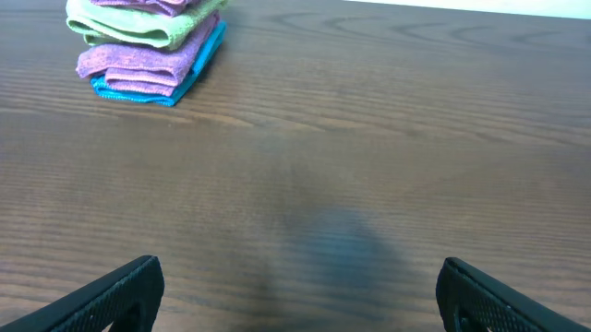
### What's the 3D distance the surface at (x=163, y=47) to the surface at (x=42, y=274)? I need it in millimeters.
228 millimeters.

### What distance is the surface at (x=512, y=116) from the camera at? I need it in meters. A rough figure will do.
0.35 meters.

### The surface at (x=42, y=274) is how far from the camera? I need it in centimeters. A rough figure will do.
21 centimeters.

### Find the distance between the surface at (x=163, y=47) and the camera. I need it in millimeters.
310 millimeters.

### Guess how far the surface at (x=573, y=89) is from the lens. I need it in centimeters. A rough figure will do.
40 centimeters.

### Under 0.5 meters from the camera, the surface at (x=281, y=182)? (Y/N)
Y.

